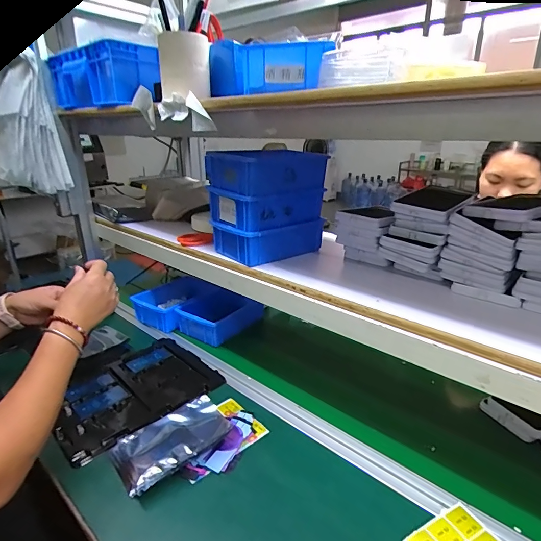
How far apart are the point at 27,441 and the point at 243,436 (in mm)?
285

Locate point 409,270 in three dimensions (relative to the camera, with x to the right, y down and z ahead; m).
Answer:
(0.232, 0.000, 0.614)

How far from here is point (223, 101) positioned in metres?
0.509

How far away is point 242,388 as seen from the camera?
0.679m

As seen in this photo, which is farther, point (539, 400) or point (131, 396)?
point (131, 396)

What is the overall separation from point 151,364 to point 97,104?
506 mm

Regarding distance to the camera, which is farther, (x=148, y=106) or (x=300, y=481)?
(x=148, y=106)

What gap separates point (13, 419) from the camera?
447mm

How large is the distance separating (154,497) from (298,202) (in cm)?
49.3

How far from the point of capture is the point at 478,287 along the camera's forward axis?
1.710 feet

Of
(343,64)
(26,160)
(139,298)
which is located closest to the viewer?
(343,64)

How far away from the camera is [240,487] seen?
0.492 meters

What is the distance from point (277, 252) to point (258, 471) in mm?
348

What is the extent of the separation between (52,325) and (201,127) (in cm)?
35.8

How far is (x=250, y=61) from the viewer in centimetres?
49.1

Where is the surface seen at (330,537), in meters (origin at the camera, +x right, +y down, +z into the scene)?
(0.070, 0.314, 0.433)

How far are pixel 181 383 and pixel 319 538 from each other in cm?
35.7

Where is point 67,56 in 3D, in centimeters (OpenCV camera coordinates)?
(-39.0, -41.0, 70.7)

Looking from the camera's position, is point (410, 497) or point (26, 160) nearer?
point (410, 497)

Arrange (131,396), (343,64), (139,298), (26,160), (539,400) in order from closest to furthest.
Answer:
(539,400), (343,64), (131,396), (26,160), (139,298)

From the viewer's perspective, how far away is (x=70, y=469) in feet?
1.713

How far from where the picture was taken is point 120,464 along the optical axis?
512 mm

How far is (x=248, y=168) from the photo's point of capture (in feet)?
1.896
